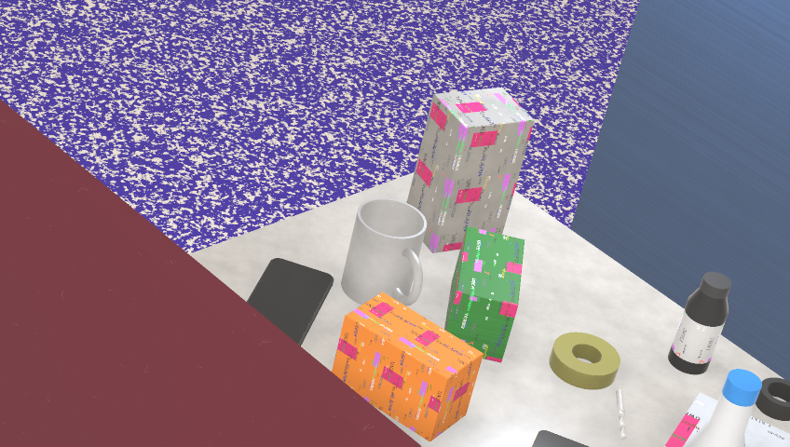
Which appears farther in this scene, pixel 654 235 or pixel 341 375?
pixel 654 235

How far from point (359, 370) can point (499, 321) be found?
167 mm

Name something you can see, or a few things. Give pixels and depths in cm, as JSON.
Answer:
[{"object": "phone", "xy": [291, 296], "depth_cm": 199.4}]

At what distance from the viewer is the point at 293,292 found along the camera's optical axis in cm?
200.1

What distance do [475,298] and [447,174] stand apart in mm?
186

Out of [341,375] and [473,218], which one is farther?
[473,218]

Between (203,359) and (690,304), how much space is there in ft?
3.191

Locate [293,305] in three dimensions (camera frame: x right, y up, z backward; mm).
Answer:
(-104, -85, -1982)

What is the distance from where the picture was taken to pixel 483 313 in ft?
6.416

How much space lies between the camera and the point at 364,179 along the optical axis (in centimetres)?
345.2

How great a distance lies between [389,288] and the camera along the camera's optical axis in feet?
6.587

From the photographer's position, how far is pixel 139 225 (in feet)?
3.804

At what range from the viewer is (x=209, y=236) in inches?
126.30

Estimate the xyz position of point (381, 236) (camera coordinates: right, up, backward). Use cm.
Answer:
(-1.4, -1.3, -197.2)

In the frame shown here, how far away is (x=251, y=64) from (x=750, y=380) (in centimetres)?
218.7

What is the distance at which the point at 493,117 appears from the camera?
2.067 metres

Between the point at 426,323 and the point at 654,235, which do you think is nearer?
the point at 426,323

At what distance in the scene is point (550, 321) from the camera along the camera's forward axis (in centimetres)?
206.6
